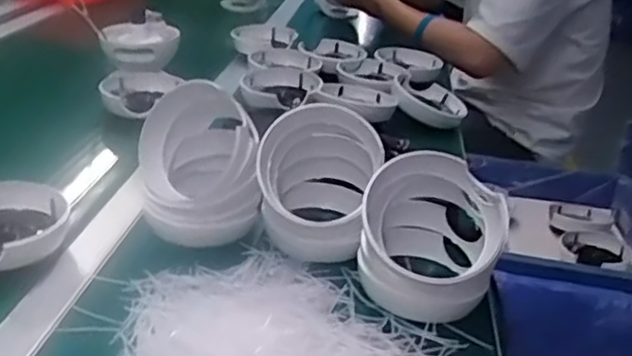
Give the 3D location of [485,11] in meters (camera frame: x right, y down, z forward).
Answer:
(0.301, -0.294, 1.168)

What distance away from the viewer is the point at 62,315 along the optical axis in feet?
1.710

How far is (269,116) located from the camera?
2.450ft

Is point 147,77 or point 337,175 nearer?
point 337,175

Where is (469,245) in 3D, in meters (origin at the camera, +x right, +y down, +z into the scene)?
(0.143, 0.063, 0.614)

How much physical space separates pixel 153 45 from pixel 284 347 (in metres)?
0.598

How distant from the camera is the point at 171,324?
1.704 feet

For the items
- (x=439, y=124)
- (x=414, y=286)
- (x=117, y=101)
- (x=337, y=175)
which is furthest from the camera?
(x=439, y=124)

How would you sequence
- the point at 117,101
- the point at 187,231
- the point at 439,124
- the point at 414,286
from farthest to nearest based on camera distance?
the point at 439,124 → the point at 117,101 → the point at 187,231 → the point at 414,286

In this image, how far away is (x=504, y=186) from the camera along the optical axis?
125.0cm

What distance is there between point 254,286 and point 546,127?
86.7 centimetres

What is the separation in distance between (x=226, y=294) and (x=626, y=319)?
609 millimetres

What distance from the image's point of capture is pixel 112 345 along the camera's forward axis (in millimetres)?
497

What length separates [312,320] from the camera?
53.8cm

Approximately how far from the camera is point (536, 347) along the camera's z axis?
2.960 feet

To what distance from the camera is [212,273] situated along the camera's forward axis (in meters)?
0.589

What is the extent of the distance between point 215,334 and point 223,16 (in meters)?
1.215

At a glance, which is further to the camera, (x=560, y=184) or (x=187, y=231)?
(x=560, y=184)

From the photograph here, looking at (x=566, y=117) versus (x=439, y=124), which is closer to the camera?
(x=439, y=124)

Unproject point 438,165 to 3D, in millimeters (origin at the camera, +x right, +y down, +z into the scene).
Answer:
(107, -11, 575)

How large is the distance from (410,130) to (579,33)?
0.474 m

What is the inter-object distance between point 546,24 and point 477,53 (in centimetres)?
12.7

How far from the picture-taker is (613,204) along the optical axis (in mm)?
1222
